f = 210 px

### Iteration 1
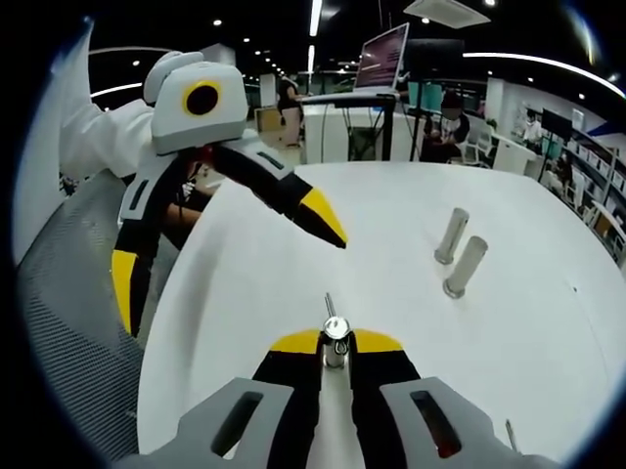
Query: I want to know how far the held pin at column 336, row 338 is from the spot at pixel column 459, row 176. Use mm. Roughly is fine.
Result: 521

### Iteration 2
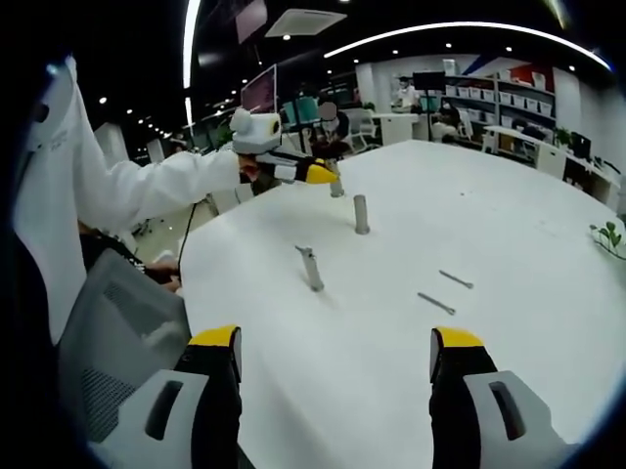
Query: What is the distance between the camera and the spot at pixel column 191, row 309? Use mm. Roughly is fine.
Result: 264
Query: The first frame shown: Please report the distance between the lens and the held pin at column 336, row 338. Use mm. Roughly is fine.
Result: 95
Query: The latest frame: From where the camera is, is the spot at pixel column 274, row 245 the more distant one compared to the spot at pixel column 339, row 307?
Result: yes
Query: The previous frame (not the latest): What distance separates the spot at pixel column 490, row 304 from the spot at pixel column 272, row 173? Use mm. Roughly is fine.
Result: 246
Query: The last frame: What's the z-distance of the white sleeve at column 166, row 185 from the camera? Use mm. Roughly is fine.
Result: 261
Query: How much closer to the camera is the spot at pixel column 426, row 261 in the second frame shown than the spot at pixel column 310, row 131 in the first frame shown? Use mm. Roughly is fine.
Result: 1715
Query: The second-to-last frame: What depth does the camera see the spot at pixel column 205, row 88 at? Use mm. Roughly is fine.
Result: 88
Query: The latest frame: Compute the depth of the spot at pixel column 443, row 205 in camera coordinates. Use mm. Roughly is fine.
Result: 381
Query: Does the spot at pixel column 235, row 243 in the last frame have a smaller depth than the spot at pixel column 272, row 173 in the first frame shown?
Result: no
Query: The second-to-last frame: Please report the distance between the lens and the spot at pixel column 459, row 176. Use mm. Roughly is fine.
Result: 435
